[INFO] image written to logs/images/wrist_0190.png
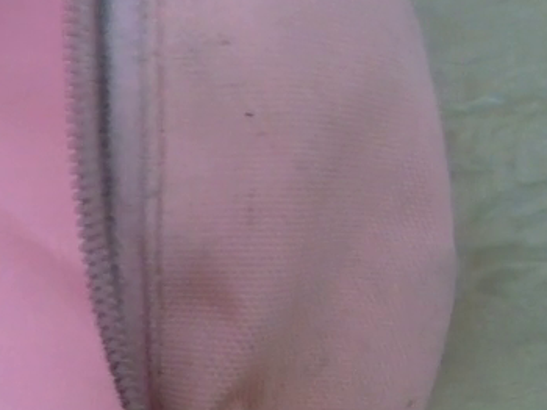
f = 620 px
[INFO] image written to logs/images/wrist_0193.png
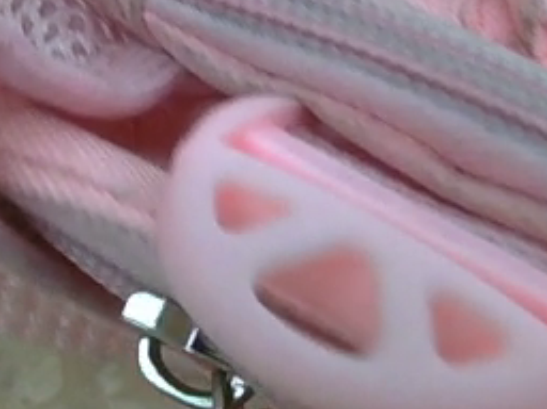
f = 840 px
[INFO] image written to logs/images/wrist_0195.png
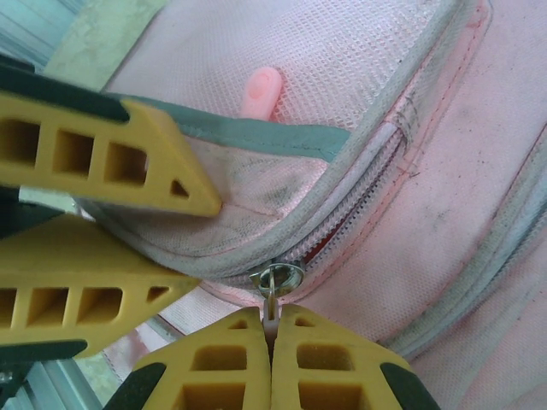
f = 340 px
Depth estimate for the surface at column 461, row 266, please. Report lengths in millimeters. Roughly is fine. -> 89
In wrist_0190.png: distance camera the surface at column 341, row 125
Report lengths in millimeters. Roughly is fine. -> 103
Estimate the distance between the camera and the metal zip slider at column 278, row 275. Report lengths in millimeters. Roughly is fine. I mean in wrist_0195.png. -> 83
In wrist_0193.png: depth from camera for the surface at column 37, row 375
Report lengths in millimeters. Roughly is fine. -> 173
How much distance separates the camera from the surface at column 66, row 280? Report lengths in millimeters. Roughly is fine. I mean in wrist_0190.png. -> 167
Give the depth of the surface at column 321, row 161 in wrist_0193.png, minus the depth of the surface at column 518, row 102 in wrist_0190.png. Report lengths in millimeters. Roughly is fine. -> -72
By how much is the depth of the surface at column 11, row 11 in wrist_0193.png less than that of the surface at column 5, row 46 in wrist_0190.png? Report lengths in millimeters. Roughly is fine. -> 98
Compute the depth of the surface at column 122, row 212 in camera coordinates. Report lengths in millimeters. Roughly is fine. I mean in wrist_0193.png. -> 66
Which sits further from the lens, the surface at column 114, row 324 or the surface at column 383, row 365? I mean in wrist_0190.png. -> surface at column 383, row 365
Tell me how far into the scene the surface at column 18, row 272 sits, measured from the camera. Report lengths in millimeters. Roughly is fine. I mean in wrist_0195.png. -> 82
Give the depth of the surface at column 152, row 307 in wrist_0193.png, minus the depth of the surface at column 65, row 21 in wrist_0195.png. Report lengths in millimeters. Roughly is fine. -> -494
